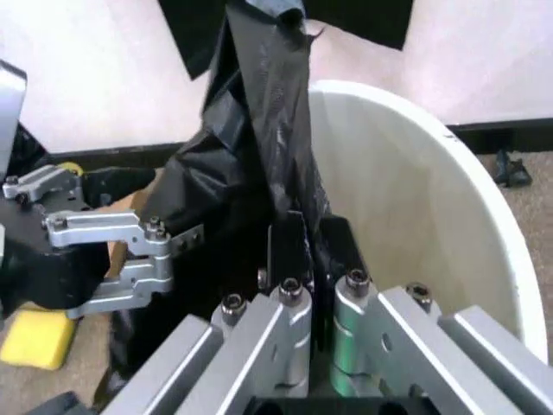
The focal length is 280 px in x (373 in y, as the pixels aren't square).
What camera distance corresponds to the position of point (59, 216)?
0.143 meters

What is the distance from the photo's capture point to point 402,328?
6.9 cm

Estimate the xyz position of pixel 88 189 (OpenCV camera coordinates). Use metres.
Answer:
(-0.149, -0.013, 0.228)

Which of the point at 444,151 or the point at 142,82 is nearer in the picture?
the point at 444,151

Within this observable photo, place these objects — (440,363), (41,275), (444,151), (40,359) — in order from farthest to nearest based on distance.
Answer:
(40,359) → (444,151) → (41,275) → (440,363)

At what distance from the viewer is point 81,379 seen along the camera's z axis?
46.0 cm

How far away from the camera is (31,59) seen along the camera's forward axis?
0.485 m

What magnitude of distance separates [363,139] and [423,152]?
0.054 meters

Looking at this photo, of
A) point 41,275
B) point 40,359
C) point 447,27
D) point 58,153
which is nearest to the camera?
point 41,275

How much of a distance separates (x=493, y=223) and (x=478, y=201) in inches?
0.63

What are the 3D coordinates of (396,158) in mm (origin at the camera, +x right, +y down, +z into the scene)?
(111, -35, 247)

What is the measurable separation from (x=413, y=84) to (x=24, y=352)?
0.707 m

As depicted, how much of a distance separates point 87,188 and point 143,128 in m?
0.370

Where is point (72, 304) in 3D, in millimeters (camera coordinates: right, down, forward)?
(-104, 36, 145)

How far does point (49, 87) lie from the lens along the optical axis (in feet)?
1.713

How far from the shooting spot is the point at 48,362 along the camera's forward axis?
0.459m

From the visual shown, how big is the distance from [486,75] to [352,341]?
445 mm

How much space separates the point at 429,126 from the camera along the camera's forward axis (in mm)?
216

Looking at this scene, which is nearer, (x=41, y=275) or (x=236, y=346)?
(x=236, y=346)

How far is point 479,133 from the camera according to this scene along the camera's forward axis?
44.9cm

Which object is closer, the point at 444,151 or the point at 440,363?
the point at 440,363

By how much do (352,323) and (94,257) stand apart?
5.44 inches

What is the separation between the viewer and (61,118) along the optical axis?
0.576 meters
